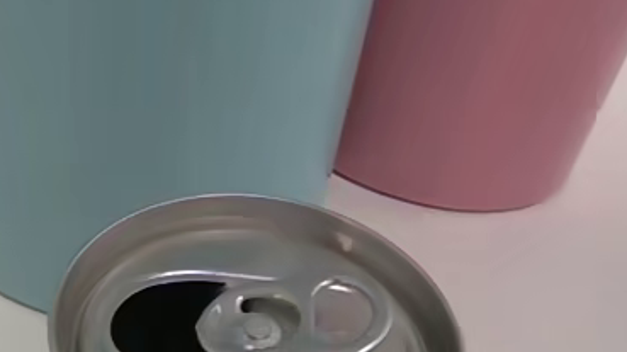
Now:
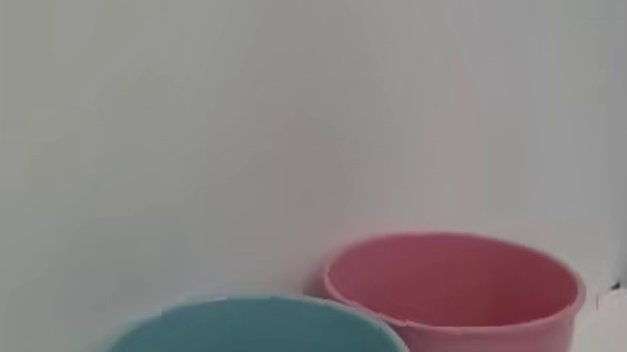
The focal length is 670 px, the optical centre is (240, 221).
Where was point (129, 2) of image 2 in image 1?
out of view
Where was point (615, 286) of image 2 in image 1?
out of view
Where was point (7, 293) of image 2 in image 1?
out of view
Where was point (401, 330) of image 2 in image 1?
out of view
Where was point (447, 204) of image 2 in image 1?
out of view
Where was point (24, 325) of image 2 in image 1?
out of view
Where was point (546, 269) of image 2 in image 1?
out of view
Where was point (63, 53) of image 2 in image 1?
out of view
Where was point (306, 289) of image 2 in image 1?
out of view
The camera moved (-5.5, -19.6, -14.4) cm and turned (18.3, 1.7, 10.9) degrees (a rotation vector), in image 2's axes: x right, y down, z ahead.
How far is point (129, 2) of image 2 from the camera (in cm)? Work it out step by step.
Same point in image 1: out of view, so can't triangulate
Depth by eye ≈ 34.4 cm
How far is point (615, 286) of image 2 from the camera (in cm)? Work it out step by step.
Same point in image 1: out of view, so can't triangulate
Depth by eye ≈ 92.7 cm
